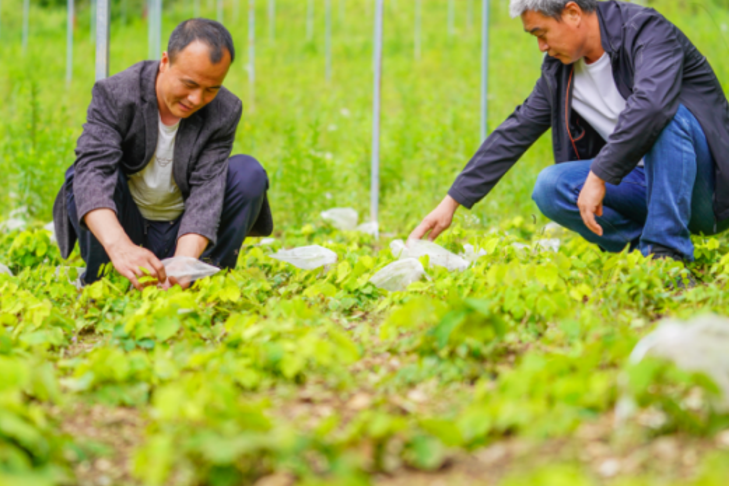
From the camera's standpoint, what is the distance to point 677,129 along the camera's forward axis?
129 inches

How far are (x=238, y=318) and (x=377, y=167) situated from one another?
2491mm

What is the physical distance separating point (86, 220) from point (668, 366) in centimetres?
207

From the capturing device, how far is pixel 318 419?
2.05 m

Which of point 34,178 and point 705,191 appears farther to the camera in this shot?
point 34,178

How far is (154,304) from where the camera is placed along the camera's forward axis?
8.90ft

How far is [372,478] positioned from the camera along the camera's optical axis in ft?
5.57

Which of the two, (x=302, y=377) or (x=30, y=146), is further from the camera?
(x=30, y=146)

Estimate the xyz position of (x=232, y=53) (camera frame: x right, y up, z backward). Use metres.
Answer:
(-0.45, 0.64, -3.10)

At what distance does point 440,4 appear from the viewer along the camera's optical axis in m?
22.5

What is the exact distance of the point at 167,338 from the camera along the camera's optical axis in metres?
2.60

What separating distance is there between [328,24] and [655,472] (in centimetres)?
1155

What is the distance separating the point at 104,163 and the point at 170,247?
1.66 ft

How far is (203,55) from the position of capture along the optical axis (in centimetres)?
299

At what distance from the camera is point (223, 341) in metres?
2.62

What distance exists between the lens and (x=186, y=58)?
9.86 feet

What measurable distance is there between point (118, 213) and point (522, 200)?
2.84 metres

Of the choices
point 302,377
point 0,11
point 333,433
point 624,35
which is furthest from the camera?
point 0,11

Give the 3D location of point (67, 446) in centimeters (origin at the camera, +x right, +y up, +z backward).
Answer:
(-57, -39, -179)

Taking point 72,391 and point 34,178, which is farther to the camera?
point 34,178

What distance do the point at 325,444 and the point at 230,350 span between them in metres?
0.73

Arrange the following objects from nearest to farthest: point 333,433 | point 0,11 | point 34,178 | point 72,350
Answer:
point 333,433
point 72,350
point 34,178
point 0,11

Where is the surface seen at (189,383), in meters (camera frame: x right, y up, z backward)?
(-0.37, -0.30, -1.97)
